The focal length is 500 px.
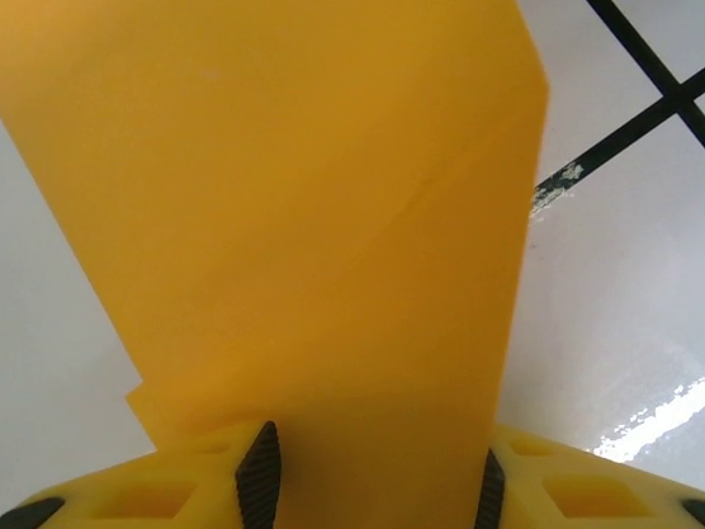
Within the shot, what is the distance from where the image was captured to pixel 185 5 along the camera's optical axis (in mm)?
102

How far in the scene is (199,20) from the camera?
0.10 meters

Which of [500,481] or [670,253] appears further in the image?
[670,253]

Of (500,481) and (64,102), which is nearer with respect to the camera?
(500,481)

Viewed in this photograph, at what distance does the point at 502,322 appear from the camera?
0.314 ft

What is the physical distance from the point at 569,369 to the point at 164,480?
73mm

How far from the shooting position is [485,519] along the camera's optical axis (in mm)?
79

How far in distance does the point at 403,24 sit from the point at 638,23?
4.6 cm

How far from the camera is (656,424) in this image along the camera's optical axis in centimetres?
9.2

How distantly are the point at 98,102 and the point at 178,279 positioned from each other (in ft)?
0.14

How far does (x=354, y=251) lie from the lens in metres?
0.10

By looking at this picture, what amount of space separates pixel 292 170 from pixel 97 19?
5.3 cm

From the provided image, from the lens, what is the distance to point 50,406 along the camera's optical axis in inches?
4.18

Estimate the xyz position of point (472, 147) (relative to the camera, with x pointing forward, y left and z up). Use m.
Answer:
(0.097, -0.023, 0.023)

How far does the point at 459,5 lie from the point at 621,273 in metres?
0.06

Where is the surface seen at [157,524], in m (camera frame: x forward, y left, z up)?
(0.059, 0.023, -0.031)

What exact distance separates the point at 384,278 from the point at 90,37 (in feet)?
0.26

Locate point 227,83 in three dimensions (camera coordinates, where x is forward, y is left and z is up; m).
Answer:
(0.102, 0.025, 0.037)

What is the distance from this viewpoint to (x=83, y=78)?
10.6cm

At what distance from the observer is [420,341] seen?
96mm
